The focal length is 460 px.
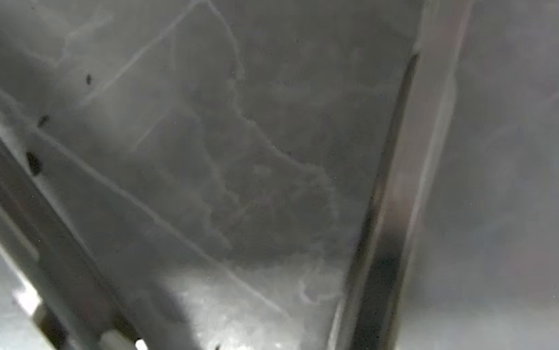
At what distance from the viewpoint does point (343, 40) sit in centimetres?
10.5

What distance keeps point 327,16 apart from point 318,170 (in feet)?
0.112

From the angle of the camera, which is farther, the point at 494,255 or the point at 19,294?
the point at 494,255

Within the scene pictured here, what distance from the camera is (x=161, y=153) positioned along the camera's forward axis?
0.356 feet

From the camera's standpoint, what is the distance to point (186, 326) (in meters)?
0.118

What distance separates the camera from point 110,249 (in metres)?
0.113

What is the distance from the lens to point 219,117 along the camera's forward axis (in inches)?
4.22

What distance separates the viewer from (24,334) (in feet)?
0.382

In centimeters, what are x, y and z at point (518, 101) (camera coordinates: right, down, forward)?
(5.6, -1.7, 11.1)

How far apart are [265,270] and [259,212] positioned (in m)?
0.014

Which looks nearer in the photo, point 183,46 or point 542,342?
point 183,46

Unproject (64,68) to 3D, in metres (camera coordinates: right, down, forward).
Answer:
(-0.050, -0.024, 0.103)

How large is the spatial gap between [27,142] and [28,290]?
3.4cm

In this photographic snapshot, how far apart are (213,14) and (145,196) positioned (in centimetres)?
4.4

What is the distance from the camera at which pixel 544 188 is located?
116 millimetres

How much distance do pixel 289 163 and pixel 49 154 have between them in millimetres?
58

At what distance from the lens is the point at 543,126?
0.369 ft

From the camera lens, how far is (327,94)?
108mm

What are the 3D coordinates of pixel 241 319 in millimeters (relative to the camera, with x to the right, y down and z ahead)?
(-10, 33, 119)

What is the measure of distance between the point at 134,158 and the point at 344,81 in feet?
0.173
